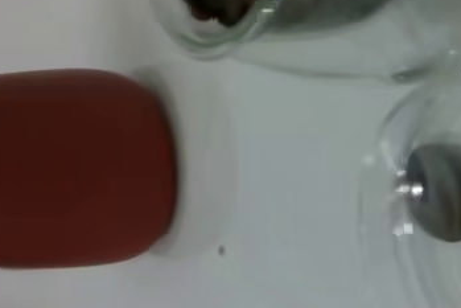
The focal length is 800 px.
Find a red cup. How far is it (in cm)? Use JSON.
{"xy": [61, 173], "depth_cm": 33.5}
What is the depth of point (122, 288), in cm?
44.5
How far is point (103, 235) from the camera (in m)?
0.356
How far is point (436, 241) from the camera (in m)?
0.227
